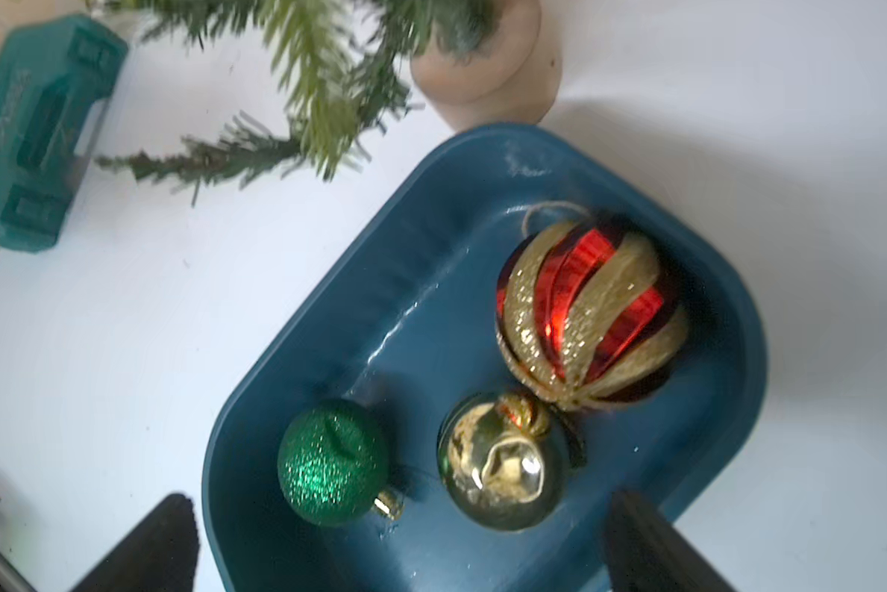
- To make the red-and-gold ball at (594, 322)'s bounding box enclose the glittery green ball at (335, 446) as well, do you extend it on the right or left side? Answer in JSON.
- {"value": "left"}
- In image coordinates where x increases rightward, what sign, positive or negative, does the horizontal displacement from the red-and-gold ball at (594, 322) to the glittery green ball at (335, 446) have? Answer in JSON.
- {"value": "negative"}
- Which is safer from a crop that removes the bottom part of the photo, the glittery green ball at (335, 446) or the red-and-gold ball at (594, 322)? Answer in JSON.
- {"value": "the red-and-gold ball"}
